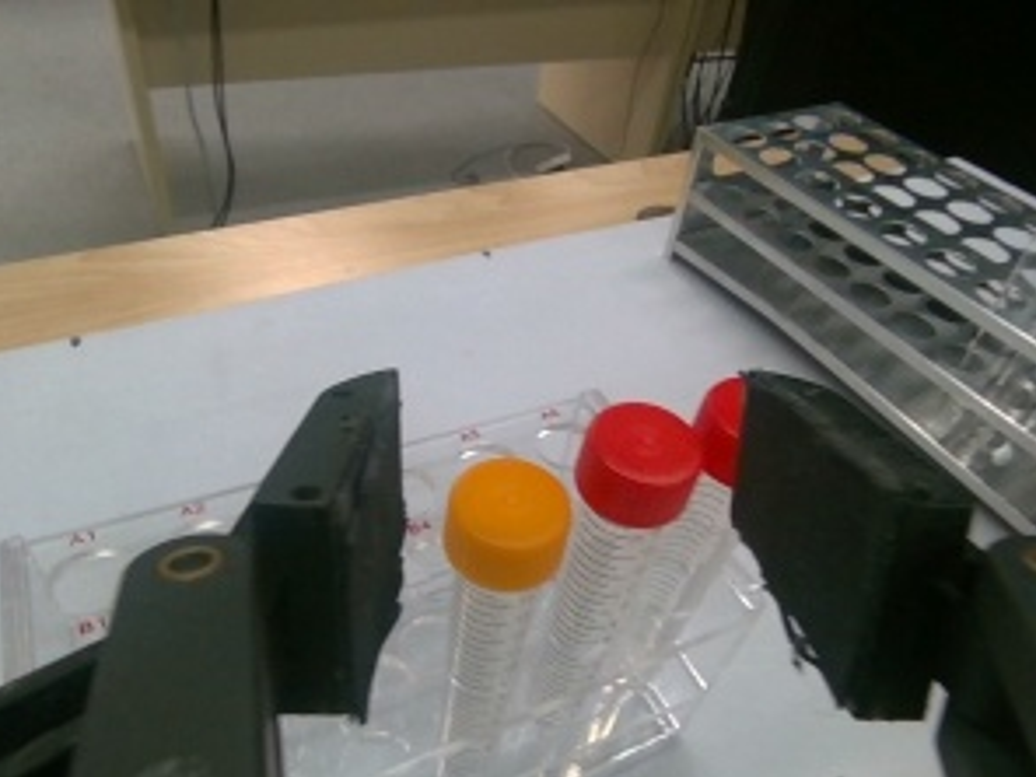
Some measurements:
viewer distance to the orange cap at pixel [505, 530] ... 12.0cm
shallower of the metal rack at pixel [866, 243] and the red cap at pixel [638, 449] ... the red cap
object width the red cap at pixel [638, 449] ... 2.0cm
